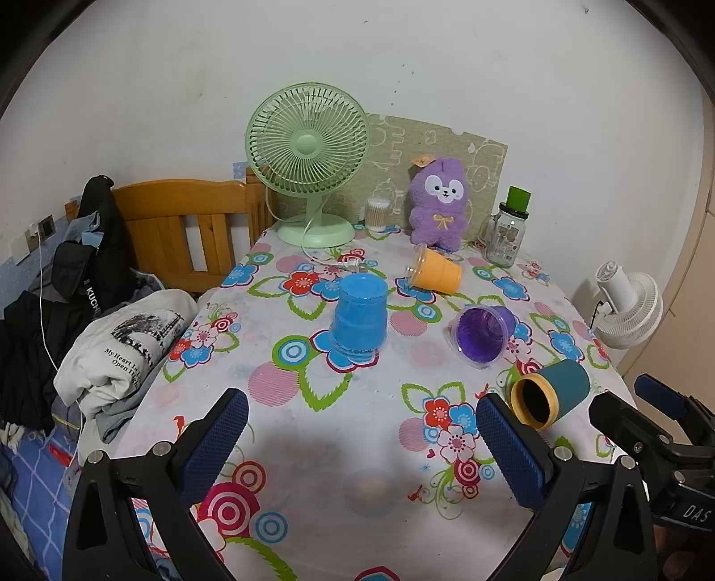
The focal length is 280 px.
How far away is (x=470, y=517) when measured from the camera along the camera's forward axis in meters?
0.175

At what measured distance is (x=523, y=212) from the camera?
1.632 feet

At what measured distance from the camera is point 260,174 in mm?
425

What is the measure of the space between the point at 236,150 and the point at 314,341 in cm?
55.8

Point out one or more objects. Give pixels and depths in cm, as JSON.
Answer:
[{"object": "purple cup", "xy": [484, 333], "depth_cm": 35.9}, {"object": "green lid", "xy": [518, 198], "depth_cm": 48.5}, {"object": "wooden headboard", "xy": [188, 224], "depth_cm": 66.4}, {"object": "green fan", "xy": [309, 161], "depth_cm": 40.2}, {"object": "purple plush toy", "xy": [440, 206], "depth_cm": 54.8}, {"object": "blue cup", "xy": [360, 316], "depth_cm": 29.5}]

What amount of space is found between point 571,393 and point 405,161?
1.918ft

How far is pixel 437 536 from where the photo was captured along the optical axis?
163mm

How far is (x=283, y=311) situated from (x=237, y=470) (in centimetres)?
22.8

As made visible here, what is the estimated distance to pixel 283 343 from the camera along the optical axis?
32.7cm

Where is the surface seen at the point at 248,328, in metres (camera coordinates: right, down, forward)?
(-0.146, 0.022, 0.339)

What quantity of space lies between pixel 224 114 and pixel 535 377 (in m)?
0.811

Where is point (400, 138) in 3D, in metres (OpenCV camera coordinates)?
(0.094, -0.406, 0.547)

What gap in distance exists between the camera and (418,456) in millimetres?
226

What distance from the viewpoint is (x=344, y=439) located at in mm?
236

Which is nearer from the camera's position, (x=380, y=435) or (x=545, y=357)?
(x=380, y=435)

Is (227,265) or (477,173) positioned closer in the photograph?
(477,173)

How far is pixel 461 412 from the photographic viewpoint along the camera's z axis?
0.883ft

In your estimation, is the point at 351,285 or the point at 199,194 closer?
the point at 351,285
